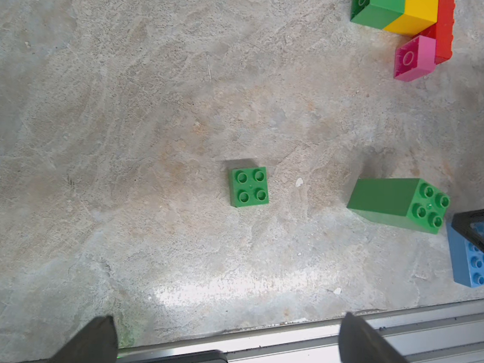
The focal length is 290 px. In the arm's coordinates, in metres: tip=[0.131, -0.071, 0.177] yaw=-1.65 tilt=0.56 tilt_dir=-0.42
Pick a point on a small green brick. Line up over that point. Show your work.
Small green brick: pixel (247, 180)
Going straight down, the gripper lands at: (188, 234)
Error right in the image ≈ 0.049 m
Error up in the image ≈ 0.046 m
Image right, in the arm's axes = (cos(yaw), sin(yaw)) = (cos(-1.65), sin(-1.65)) = (-0.079, -0.997)
Image up, in the arm's axes = (-sin(yaw), cos(yaw)) = (0.997, -0.079)
Move = error right · image right + error up · image up = 0.049 · (-0.079, -0.997) + 0.046 · (0.997, -0.079) = (0.042, -0.052) m
New position = tip + move = (0.131, -0.071) + (0.042, -0.052) = (0.173, -0.123) m
Length of the move = √(0.042² + (-0.052)²) = 0.067 m
Lined up before the move (within 0.02 m)? 0.067 ≥ 0.02, so no
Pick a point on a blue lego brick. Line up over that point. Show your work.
Blue lego brick: pixel (475, 273)
Going straight down, the gripper lands at: (188, 234)
Error right in the image ≈ 0.288 m
Error up in the image ≈ -0.042 m
Image right, in the arm's axes = (cos(yaw), sin(yaw)) = (cos(-1.65), sin(-1.65)) = (-0.079, -0.997)
Image up, in the arm's axes = (-sin(yaw), cos(yaw)) = (0.997, -0.079)
Move = error right · image right + error up · image up = 0.288 · (-0.079, -0.997) + (-0.042) · (0.997, -0.079) = (-0.065, -0.284) m
New position = tip + move = (0.131, -0.071) + (-0.065, -0.284) = (0.066, -0.355) m
Length of the move = √((-0.065)² + (-0.284)²) = 0.291 m
Lined up before the move (within 0.02 m)? 0.291 ≥ 0.02, so no
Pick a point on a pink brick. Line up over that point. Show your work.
Pink brick: pixel (417, 52)
Going straight down, the gripper lands at: (188, 234)
Error right in the image ≈ 0.224 m
Error up in the image ≈ 0.166 m
Image right, in the arm's axes = (cos(yaw), sin(yaw)) = (cos(-1.65), sin(-1.65)) = (-0.079, -0.997)
Image up, in the arm's axes = (-sin(yaw), cos(yaw)) = (0.997, -0.079)
Move = error right · image right + error up · image up = 0.224 · (-0.079, -0.997) + 0.166 · (0.997, -0.079) = (0.148, -0.236) m
New position = tip + move = (0.131, -0.071) + (0.148, -0.236) = (0.279, -0.307) m
Length of the move = √(0.148² + (-0.236)²) = 0.279 m
Lined up before the move (within 0.02 m)? 0.279 ≥ 0.02, so no
